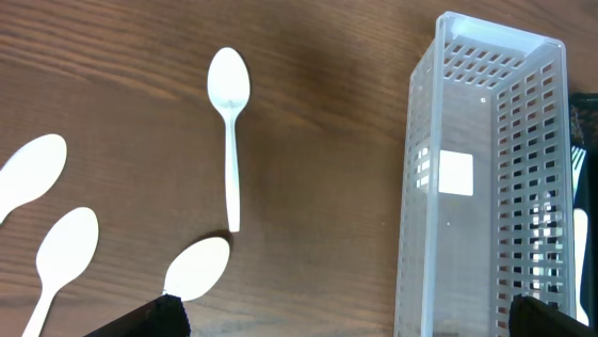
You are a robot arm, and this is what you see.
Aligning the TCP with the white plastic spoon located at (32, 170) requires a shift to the left.
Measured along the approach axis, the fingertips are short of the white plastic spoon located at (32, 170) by one hundred eighty-eight millimetres.
